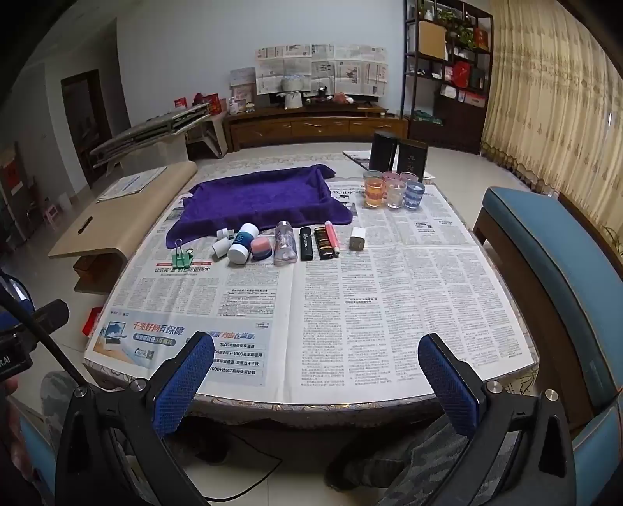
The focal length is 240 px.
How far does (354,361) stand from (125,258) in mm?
517

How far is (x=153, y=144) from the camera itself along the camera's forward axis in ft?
3.94

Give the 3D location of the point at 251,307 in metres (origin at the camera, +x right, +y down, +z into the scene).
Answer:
(-0.095, 0.060, 0.342)

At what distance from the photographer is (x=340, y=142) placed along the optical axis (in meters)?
2.16

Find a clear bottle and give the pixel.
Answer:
(284, 243)

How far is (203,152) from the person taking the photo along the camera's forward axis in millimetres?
2120

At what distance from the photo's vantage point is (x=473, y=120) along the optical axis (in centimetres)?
192.4

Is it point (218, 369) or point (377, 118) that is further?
point (377, 118)

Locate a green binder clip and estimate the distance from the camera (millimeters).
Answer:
(182,257), 404 millimeters

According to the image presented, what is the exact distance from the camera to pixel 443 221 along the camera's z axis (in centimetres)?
48.4

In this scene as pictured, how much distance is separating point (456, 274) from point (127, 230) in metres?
0.71

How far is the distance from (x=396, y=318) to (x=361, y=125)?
2262mm

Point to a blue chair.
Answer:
(553, 249)

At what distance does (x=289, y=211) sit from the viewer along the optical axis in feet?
1.50

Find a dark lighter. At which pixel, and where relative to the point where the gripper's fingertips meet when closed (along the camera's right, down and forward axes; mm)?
[321, 242], offset (9, -78, 294)

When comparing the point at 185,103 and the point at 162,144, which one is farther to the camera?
the point at 185,103

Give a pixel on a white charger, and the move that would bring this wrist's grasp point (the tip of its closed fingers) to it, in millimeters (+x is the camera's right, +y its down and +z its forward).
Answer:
[357, 238], offset (71, -84, 281)

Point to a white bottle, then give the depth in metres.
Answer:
[242,242], 0.397 metres

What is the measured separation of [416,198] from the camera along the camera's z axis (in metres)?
0.50

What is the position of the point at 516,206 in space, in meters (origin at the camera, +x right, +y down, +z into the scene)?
(0.798, -0.236, 0.684)

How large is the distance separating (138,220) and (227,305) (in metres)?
0.38

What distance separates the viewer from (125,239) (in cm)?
42.6

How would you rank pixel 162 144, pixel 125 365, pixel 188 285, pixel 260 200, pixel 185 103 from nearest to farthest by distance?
pixel 125 365
pixel 188 285
pixel 260 200
pixel 162 144
pixel 185 103
